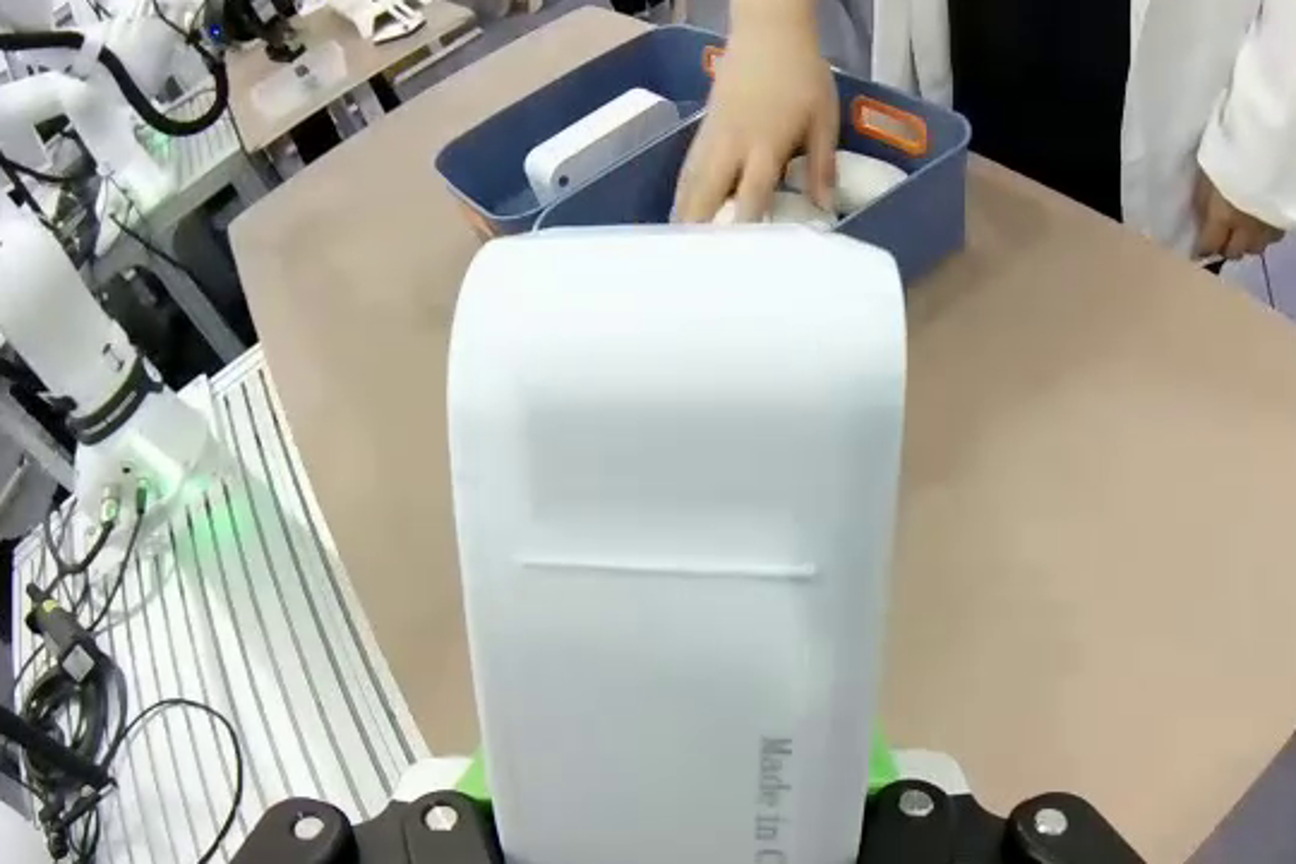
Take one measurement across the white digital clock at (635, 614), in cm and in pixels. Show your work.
Real size ≈ 4.4 cm
Edge pixels: (466, 614), (881, 614)
Apparent size = 881 − 466 = 415 px
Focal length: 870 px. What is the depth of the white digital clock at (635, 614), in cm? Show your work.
Depth = focal length × real size ÷ apparent size = 870 × 4.4 ÷ 415 = 9.2 cm
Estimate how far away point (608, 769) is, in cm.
9.5
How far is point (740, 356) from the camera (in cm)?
8.1
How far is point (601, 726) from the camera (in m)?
0.094
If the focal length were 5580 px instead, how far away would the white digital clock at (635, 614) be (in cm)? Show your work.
Depth = focal length × real size ÷ apparent size = 5580 × 4.4 ÷ 415 = 59.2 cm
